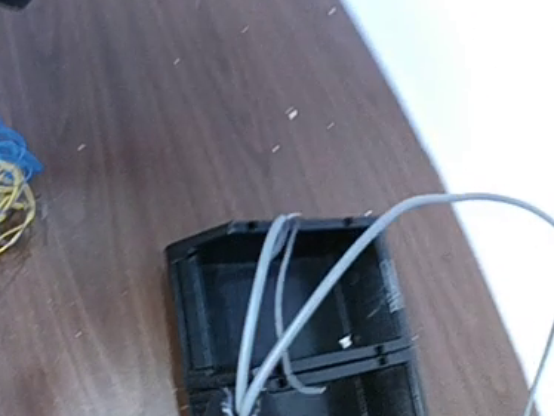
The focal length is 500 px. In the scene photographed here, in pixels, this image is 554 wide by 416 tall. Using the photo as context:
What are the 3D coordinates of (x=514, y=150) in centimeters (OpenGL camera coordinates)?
(28.2, 6.1, -54.8)

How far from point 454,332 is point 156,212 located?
0.343 meters

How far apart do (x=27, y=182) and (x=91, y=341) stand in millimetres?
148

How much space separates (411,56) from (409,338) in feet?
1.336

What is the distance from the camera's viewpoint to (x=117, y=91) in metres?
0.479

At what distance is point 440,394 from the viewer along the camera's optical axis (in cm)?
48.6

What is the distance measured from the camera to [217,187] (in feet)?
1.575

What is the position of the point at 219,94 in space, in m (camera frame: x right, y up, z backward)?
(-0.061, 0.123, -0.530)

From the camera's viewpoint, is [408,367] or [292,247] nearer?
[408,367]

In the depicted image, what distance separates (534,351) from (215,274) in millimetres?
411

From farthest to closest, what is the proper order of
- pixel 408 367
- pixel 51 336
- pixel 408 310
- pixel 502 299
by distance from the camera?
pixel 502 299, pixel 408 310, pixel 408 367, pixel 51 336

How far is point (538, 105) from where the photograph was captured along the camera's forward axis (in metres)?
0.508

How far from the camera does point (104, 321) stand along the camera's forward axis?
38.6cm

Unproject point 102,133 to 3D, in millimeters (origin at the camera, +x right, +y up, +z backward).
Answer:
(-165, 69, -453)

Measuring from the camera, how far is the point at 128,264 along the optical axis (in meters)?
0.413

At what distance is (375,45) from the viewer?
2.248 ft

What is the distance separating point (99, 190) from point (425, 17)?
0.467m

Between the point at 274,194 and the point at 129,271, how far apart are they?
0.167 m

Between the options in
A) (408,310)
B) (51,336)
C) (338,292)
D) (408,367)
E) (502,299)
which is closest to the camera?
(51,336)

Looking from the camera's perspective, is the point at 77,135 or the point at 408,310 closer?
the point at 77,135

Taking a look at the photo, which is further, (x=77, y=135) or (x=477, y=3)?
(x=477, y=3)

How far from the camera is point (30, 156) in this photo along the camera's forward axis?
1.335 ft

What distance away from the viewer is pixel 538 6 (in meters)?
0.475
